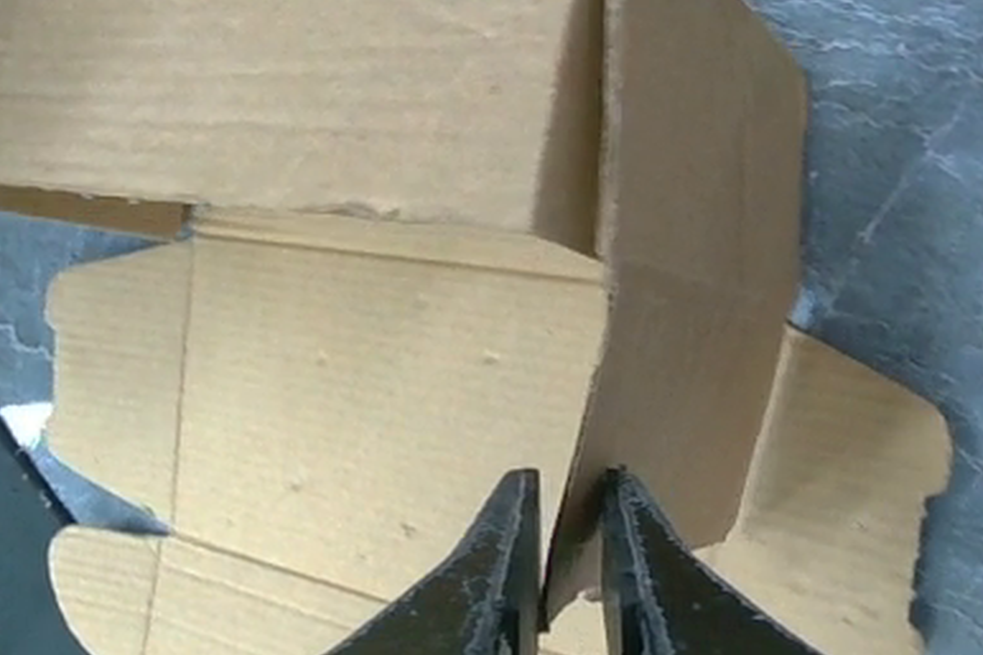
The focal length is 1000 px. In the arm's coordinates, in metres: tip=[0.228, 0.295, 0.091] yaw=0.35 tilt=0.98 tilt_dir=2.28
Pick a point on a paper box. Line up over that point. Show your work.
Paper box: pixel (362, 70)
Spot straight below the gripper: (723, 463)
Error right in the image ≈ -0.017 m
Error up in the image ≈ 0.059 m
Image right, in the arm's axes = (cos(yaw), sin(yaw)) = (cos(0.35), sin(0.35)) = (0.939, 0.343)
Image up, in the arm's axes = (-sin(yaw), cos(yaw)) = (-0.343, 0.939)
Move = error right * image right + error up * image up = -0.017 * (0.939, 0.343) + 0.059 * (-0.343, 0.939) = (-0.036, 0.050) m
New position = tip + move = (0.228, 0.295) + (-0.036, 0.050) = (0.192, 0.345) m
Distance to move = sqrt((-0.036)^2 + 0.050^2) = 0.062 m
Lined up before the move (within 0.02 m)? 0.062 >= 0.02, so no
